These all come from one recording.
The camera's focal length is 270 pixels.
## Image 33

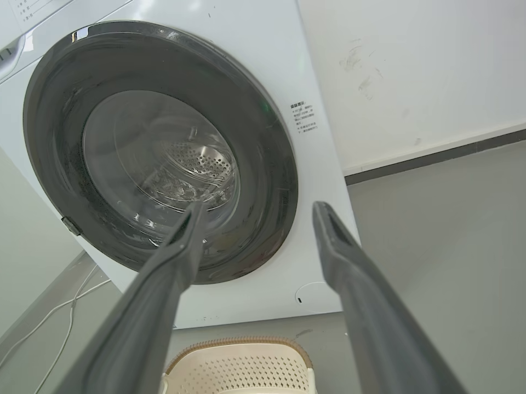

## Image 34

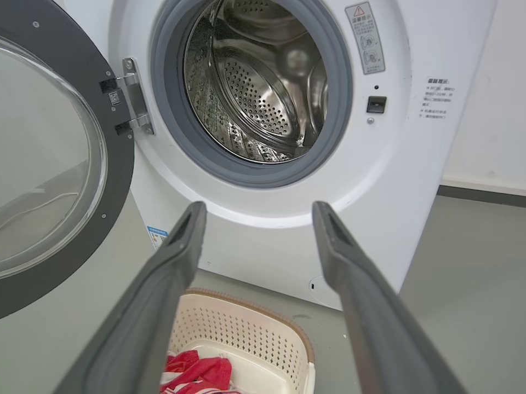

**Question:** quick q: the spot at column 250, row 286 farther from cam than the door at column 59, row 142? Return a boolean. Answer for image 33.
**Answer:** true

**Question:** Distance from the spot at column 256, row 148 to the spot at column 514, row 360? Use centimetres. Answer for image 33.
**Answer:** 58.5

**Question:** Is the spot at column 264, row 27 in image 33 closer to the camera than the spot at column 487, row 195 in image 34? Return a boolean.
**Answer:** true

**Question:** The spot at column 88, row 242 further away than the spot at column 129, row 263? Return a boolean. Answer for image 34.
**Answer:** false

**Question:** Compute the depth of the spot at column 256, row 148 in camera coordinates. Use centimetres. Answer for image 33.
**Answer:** 39.2

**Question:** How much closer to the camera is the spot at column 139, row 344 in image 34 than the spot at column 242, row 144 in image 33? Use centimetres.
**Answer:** 33.6

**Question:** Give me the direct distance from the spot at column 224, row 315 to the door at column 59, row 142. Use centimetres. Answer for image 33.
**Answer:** 52.9

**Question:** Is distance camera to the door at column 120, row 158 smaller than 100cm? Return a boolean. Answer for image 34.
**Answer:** true

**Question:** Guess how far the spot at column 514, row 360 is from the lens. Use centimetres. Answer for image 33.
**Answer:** 46.9

